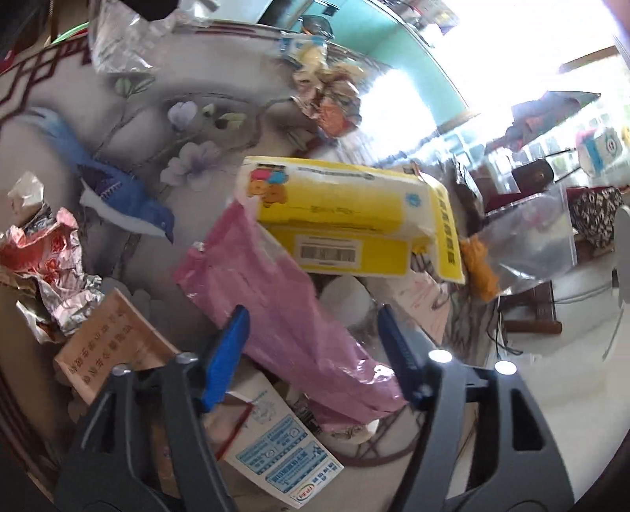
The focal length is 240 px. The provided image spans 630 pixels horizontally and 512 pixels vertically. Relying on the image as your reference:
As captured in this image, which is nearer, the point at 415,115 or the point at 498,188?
the point at 415,115

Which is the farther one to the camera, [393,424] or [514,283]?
[514,283]

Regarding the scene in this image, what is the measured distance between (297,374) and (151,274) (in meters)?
0.104

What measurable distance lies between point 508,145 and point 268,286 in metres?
1.072

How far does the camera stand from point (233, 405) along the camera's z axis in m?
0.081

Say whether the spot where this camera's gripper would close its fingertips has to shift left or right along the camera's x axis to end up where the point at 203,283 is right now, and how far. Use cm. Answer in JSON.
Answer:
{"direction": "left", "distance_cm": 6.2}

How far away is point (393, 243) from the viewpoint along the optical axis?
14.8 cm

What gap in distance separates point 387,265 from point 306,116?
185 mm

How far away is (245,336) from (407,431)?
0.260 m

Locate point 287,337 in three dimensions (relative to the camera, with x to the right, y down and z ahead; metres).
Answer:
(-0.013, 0.045, 0.115)

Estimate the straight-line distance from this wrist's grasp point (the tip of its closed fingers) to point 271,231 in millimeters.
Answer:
55

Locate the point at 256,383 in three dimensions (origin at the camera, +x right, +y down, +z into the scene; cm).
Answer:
(-3.0, 7.0, 10.8)

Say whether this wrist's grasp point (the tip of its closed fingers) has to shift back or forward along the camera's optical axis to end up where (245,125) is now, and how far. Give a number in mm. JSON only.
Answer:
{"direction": "forward", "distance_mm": 60}

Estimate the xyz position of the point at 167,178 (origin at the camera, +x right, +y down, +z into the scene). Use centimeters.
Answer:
(-10.2, -4.8, 14.2)

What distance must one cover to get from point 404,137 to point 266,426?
0.438m

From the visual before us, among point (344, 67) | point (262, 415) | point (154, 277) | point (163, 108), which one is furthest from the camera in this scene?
point (344, 67)

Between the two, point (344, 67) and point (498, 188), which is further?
point (498, 188)

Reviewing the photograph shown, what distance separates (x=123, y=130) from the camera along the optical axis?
4.91 inches

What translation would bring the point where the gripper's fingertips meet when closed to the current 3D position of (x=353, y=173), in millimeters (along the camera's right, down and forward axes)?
(23, -80, 8)

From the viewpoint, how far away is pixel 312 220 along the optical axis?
0.131 m

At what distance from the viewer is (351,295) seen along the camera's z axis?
0.154 meters

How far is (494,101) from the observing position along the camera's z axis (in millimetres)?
667

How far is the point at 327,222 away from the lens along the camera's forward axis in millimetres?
132

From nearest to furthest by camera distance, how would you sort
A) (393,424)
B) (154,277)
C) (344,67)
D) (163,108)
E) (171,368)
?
(171,368)
(154,277)
(163,108)
(344,67)
(393,424)

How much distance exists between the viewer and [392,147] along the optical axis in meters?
0.334

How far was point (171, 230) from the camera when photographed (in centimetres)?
13.8

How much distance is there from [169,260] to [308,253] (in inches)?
3.50
